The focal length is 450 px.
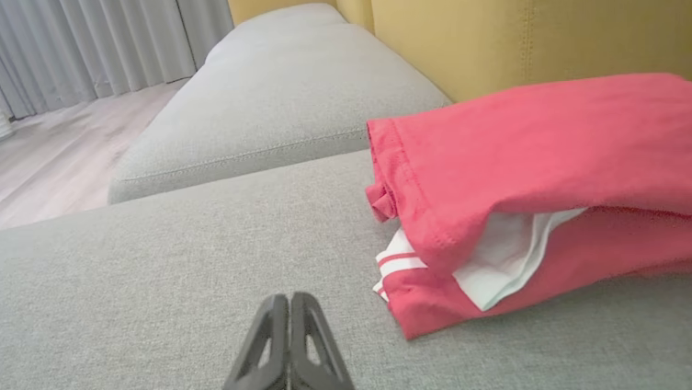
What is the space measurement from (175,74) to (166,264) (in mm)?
3837

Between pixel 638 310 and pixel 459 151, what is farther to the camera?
pixel 459 151

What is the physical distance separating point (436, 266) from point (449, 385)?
0.176ft

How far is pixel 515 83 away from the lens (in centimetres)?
62.1

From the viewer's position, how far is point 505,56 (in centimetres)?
62.2

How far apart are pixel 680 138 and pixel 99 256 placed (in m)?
0.36

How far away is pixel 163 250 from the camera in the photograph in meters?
0.32

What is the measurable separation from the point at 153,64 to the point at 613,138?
402.2 centimetres

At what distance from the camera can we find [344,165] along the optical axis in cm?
43.5

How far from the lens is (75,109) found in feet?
11.39

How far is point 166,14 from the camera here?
3.60 metres

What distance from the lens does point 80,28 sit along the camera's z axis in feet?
11.61

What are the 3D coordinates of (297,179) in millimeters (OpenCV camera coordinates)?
(-44, -13, 412)

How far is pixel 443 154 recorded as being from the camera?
10.59 inches

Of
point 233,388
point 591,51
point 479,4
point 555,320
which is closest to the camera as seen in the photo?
point 233,388

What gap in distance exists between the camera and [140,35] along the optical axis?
3.63 metres

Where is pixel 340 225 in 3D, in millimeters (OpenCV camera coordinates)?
(-4, 21, 313)

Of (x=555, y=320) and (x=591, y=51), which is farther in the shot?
(x=591, y=51)

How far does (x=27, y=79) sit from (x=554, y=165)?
446.6 cm

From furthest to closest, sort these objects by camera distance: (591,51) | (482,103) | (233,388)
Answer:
(591,51) → (482,103) → (233,388)

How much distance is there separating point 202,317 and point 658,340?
0.22m

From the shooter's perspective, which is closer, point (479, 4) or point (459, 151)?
point (459, 151)

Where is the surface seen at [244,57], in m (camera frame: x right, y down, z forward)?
(-0.273, -0.363, 1.254)
